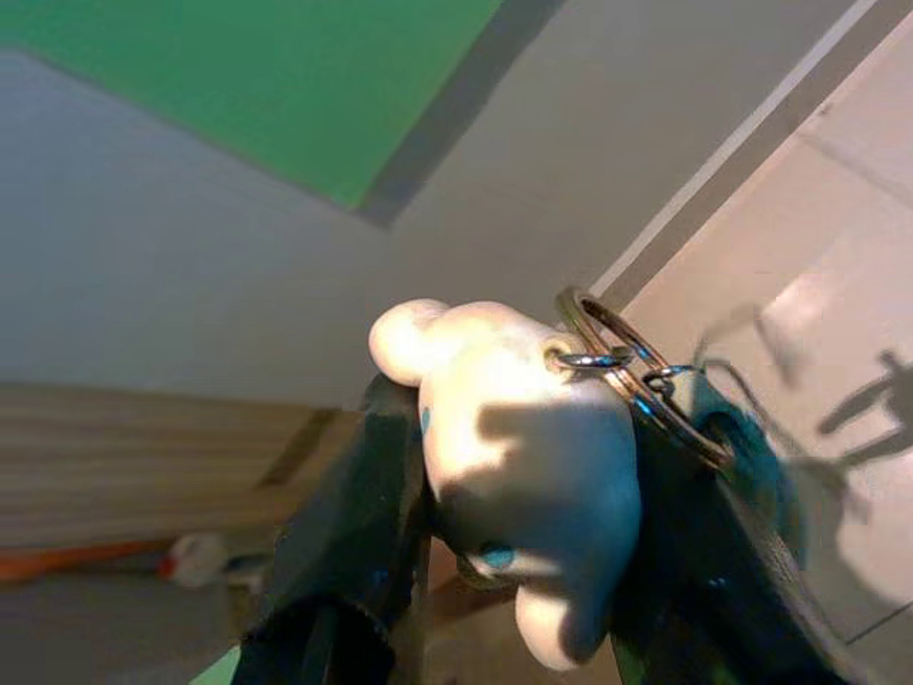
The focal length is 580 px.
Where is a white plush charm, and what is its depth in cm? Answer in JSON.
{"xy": [531, 467], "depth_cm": 6.5}
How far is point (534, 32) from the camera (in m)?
0.52
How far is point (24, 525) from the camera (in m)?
0.87
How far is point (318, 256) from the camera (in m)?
0.59
